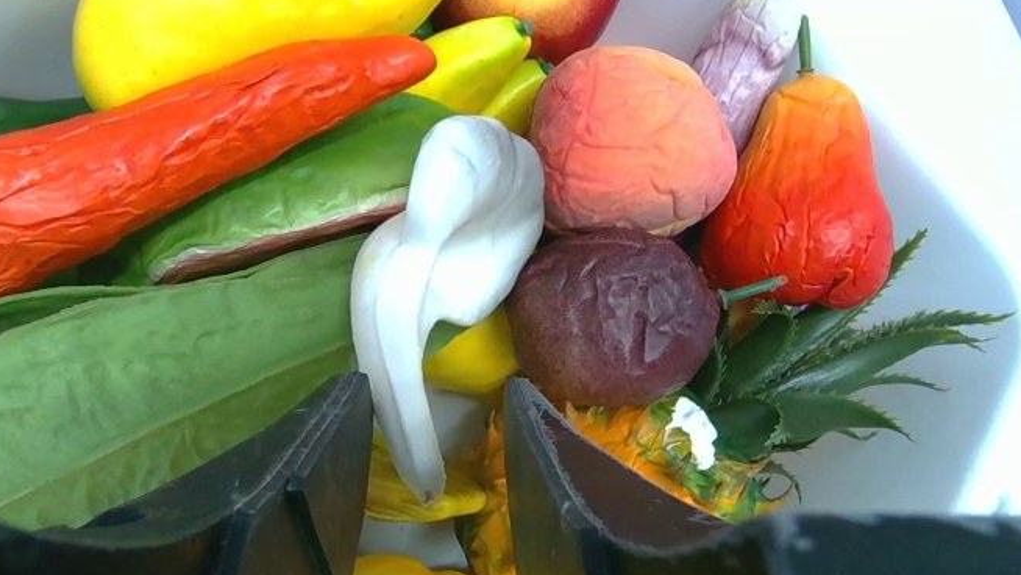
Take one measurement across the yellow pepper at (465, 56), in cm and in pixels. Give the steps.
Real size ≈ 2.9 cm
Endpoints: (425, 40), (510, 75)
Size in the image = √((510 - 425)² + (75 - 40)²) = 92 px
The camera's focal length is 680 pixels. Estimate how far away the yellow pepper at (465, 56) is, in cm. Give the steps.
Depth = focal length · real size / size in the image = 680 · 2.9 / 92 = 21.4 cm
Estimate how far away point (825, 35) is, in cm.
22.8
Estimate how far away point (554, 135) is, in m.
0.200
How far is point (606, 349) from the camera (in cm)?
19.3
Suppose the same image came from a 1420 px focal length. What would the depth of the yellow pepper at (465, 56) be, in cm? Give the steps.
Depth = focal length · real size / size in the image = 1420 · 2.9 / 92 = 44.8 cm
